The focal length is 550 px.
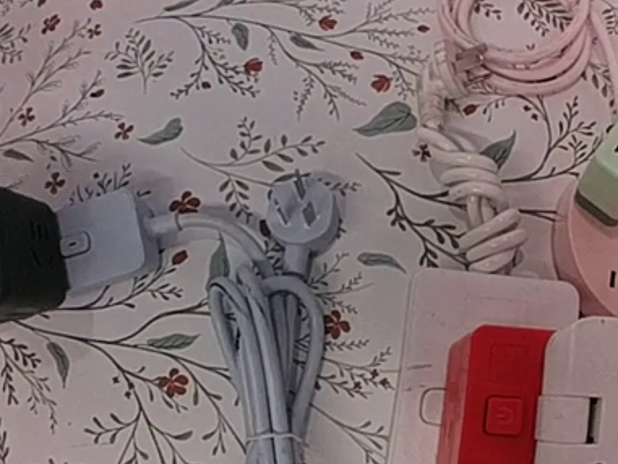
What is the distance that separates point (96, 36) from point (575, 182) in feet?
1.037

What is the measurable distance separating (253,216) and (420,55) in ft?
0.439

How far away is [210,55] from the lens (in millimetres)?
329

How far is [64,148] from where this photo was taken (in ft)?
1.069

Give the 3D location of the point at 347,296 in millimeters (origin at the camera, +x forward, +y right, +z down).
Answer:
(273, 19, 32)

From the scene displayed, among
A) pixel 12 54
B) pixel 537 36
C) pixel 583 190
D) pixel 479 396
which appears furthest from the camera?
pixel 12 54

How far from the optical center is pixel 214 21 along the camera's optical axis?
337mm

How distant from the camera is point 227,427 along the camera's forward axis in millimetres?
261

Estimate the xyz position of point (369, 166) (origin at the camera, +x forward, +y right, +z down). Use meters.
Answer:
(0.291, 0.032, -0.035)

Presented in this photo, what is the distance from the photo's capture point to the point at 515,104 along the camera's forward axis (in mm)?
290

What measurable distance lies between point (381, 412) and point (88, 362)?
0.158 metres

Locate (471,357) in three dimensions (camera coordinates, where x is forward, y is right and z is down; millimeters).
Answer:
(170, 52, 41)

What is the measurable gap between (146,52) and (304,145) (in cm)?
13.0

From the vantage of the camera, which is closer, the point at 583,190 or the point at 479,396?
the point at 479,396

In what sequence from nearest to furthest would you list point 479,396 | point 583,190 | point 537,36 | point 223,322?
point 479,396 < point 583,190 < point 223,322 < point 537,36

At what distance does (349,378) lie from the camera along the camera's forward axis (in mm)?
261

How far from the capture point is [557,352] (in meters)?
0.158

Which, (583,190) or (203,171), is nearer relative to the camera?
(583,190)

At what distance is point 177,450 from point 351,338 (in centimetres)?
10.5

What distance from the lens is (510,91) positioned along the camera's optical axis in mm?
292

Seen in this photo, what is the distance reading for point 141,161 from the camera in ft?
1.027

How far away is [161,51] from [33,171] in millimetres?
113

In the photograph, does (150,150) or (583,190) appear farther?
(150,150)
